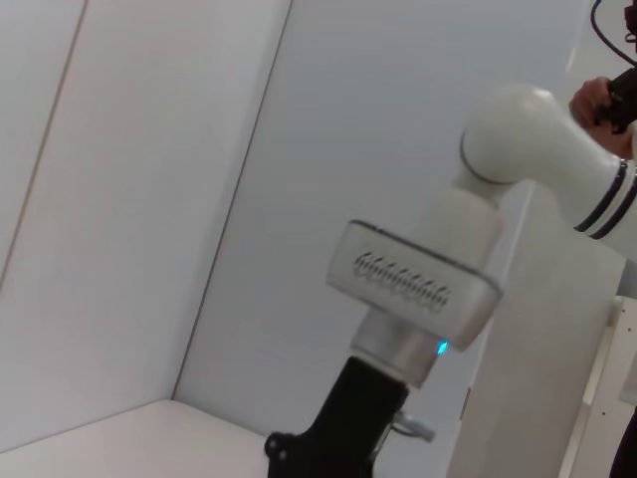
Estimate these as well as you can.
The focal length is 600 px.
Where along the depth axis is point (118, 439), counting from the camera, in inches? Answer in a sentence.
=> Point (118, 439) is at a depth of 27.0 inches.
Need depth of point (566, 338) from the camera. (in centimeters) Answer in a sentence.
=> The depth of point (566, 338) is 182.9 centimeters.
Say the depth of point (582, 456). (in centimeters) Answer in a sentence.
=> Looking through the camera, point (582, 456) is about 180.6 centimeters away.
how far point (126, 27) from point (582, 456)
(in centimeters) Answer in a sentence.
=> Point (126, 27) and point (582, 456) sit about 178.1 centimeters from each other.
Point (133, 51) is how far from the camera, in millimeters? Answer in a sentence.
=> The z-distance from the camera to point (133, 51) is 583 millimeters.
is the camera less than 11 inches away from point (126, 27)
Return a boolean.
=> False
